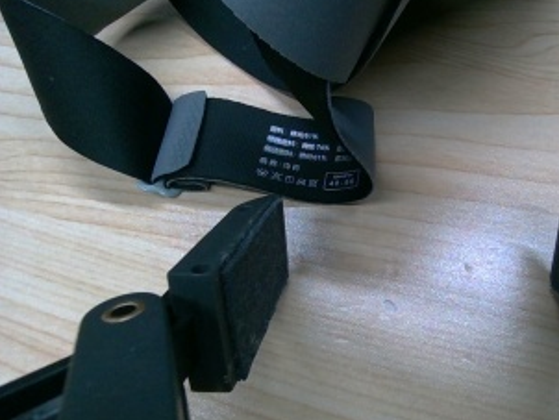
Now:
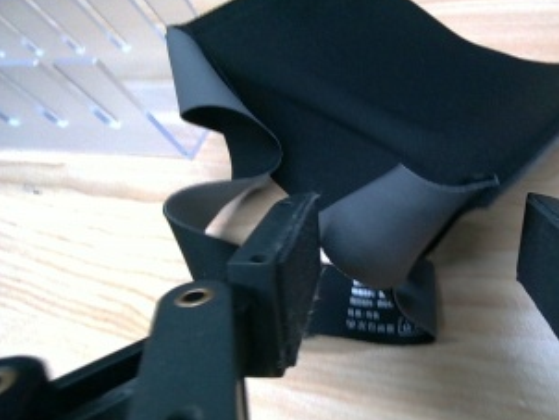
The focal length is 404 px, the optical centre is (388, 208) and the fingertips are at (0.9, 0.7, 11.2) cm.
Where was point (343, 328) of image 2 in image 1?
[251, 176]
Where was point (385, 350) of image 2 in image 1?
[304, 207]
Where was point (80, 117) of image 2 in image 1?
out of view
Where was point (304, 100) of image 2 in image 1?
out of view
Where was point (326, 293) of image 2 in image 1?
[234, 135]
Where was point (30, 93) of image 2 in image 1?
out of view
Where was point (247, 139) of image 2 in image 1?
out of view
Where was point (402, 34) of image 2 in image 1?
out of view
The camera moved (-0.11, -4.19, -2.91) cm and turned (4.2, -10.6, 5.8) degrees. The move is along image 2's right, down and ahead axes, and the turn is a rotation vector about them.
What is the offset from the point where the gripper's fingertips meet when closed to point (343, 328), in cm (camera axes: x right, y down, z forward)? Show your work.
Match in image 1: (251, 176)
Lens distortion: small
Without the rotation = (251, 176) rotated by (-4.2, 10.6, -5.8) degrees = (329, 216)
Disparity in y = 216 − 328 = -112 px
Pixels from centre = 216 − 208 = 8 px
Depth = (focal length × move down − pixels from centre × move ahead) ÷ disparity = (404 × (-4.19) − 8 × (-2.91)) ÷ (-112) = (-1692.76 − (-23.28)) ÷ (-112) = -1669.48 ÷ (-112) = 14.9 cm
Right of the camera = (x − centre x) × depth ÷ focal length = (343 − 388) × 14.9 ÷ 404 = -1.7 cm
Down from the camera = (y − centre y) × depth ÷ focal length = (328 − 208) × 14.9 ÷ 404 = 4.4 cm
Offset = (right, down, depth) − fingertips = (-1.7, 4.4, 14.9) − (0.9, 0.7, 11.2) = (-2.6, 3.7, 3.7) cm
Between the fingers? no
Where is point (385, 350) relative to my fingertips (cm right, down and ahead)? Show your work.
Match in image 1: (304, 207)
Lens distortion: small
Without the rotation = (304, 207) rotated by (-4.2, 10.6, -5.8) degrees = (381, 241)
Disparity in y = 241 − 350 = -109 px
Pixels from centre = 241 − 208 = 33 px
Depth = (focal length × move down − pixels from centre × move ahead) ÷ disparity = (404 × (-4.19) − 33 × (-2.91)) ÷ (-109) = (-1692.76 − (-96.03)) ÷ (-109) = -1596.73 ÷ (-109) = 14.6 cm
Right of the camera = (x − centre x) × depth ÷ focal length = (385 − 388) × 14.6 ÷ 404 = -0.1 cm
Down from the camera = (y − centre y) × depth ÷ focal length = (350 − 208) × 14.6 ÷ 404 = 5.1 cm
Offset = (right, down, depth) − fingertips = (-0.1, 5.1, 14.6) − (0.9, 0.7, 11.2) = (-1.0, 4.4, 3.4) cm
Between the fingers? no
